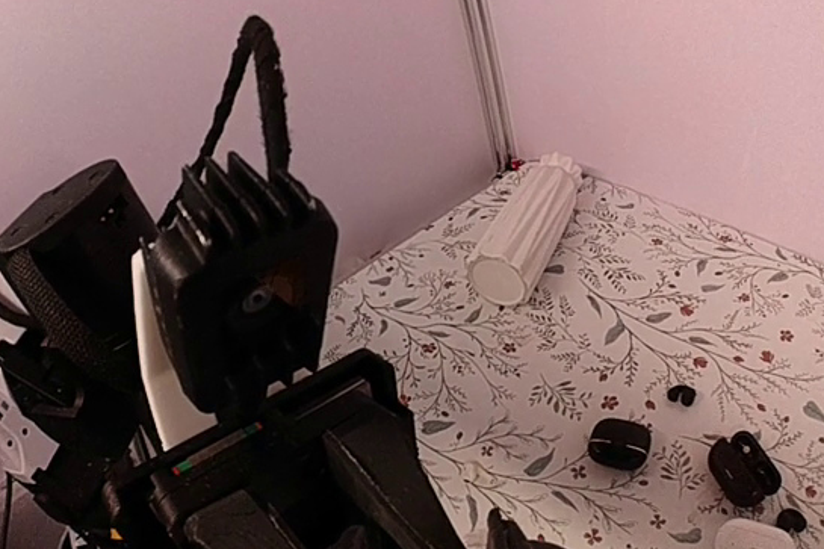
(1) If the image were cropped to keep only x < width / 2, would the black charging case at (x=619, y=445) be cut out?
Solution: yes
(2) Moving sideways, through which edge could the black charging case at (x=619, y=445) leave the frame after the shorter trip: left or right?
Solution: right
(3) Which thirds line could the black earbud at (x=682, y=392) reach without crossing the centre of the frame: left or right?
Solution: right
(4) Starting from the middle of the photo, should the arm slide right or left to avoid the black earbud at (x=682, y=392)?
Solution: left
